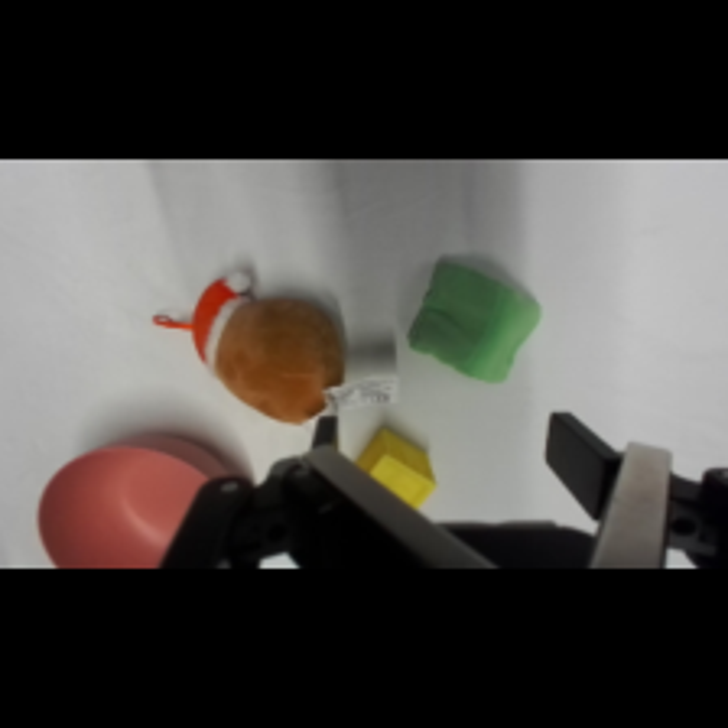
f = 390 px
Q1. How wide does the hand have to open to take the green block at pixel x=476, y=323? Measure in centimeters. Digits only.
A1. 7.9

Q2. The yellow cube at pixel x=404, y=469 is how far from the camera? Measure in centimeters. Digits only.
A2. 33.4

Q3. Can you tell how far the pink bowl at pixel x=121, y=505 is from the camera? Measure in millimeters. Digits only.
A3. 389

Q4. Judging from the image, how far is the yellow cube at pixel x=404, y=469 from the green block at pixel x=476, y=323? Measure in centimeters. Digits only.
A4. 13.5

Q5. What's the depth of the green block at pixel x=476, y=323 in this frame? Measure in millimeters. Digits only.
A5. 301

